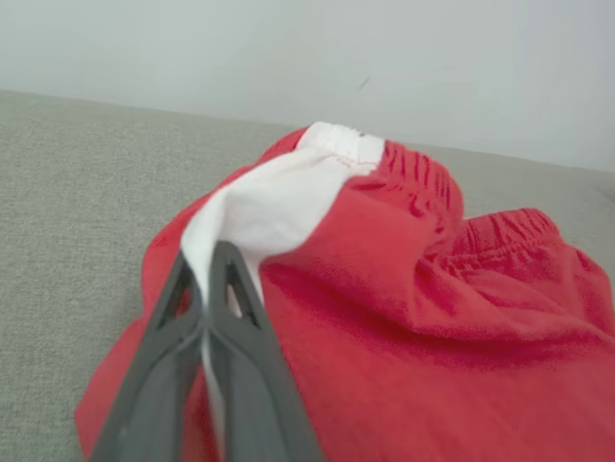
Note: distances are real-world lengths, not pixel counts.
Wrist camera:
Can you estimate how far the point at (100, 230) is from the point at (18, 87)?
around 346 millimeters
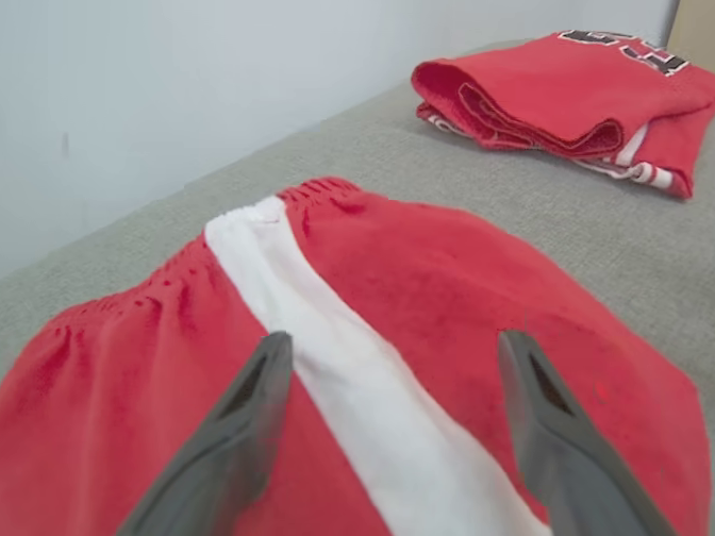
Can you estimate how far the point at (553, 85) is from the point at (57, 299)?
around 318 millimeters
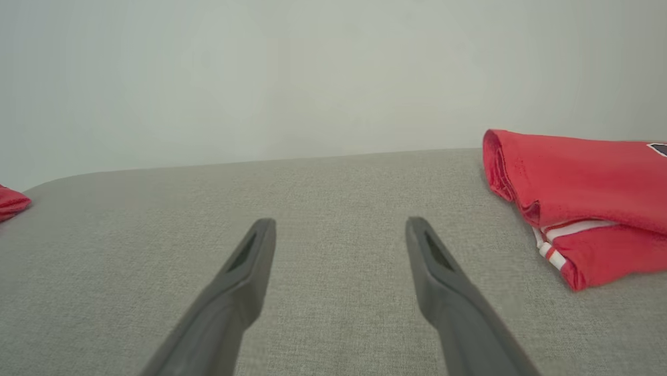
Can you estimate how far the point at (394, 148) is from the point at (222, 174)?
around 302 millimeters
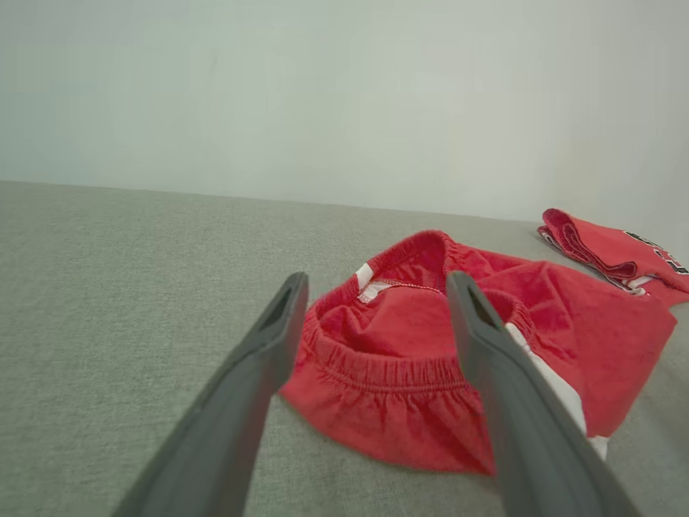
Can you estimate how far the point at (153, 426) is from the point at (527, 447)?
around 166 millimeters
